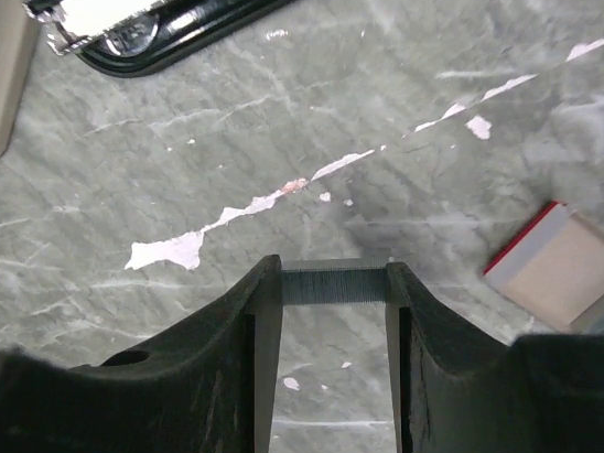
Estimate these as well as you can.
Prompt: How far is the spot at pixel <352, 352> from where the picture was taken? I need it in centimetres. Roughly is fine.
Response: 21 cm

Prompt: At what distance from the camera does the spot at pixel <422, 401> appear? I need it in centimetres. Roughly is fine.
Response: 8 cm

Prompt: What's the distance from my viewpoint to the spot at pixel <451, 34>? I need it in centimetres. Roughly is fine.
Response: 14 cm

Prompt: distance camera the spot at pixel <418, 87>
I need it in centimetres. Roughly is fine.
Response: 15 cm

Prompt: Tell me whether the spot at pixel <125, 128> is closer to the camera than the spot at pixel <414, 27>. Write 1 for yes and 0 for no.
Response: 0

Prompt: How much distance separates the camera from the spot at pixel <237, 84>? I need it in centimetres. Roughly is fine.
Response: 16 cm

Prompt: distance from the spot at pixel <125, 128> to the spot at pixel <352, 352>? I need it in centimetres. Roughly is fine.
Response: 13 cm

